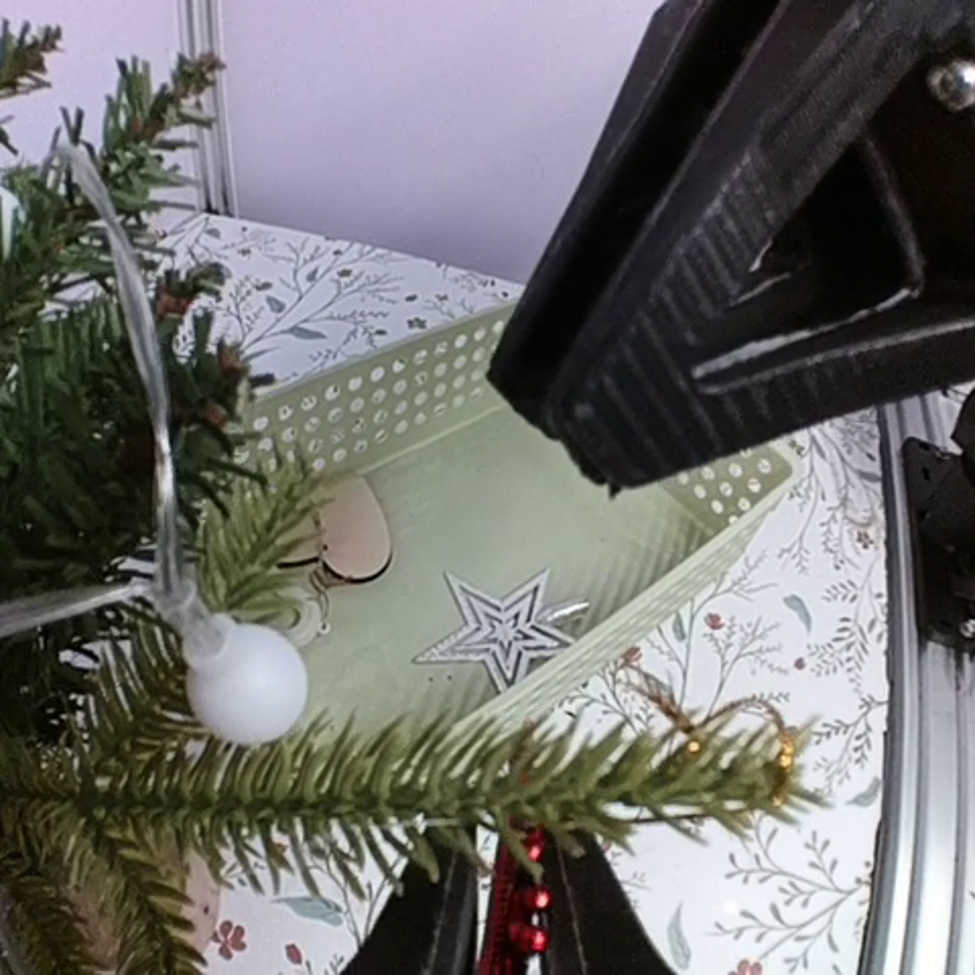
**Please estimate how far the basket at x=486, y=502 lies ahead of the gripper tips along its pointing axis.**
approximately 0.313 meters

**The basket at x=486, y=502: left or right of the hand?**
left

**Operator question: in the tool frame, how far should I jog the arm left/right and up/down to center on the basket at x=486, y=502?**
left 0.013 meters / down 0.108 meters

